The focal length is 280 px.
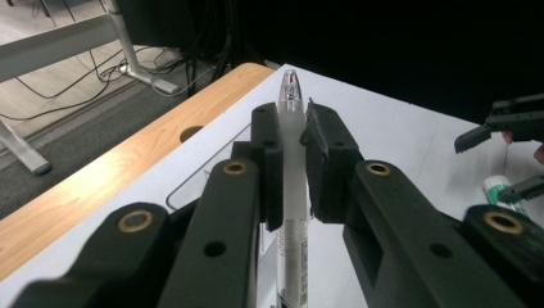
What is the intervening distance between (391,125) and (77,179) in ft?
1.522

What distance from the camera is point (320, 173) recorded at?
0.087 m

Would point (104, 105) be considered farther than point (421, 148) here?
Yes

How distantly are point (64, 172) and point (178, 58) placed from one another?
108.5 cm

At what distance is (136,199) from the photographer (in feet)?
1.083

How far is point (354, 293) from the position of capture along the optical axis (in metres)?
0.257

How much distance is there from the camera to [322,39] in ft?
4.115

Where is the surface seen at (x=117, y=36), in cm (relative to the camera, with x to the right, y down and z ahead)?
(-87.3, -66.4, 156.0)

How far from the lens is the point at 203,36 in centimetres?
171.2

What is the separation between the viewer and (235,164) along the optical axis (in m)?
0.081

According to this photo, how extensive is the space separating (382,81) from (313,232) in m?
1.094

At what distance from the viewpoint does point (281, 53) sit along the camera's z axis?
1.425m

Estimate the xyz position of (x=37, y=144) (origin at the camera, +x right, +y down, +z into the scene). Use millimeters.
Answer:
(-1118, -47, 1317)

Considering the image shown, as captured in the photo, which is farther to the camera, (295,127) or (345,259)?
(345,259)

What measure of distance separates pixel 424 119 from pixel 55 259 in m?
0.519

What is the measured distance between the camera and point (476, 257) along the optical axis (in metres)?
0.052
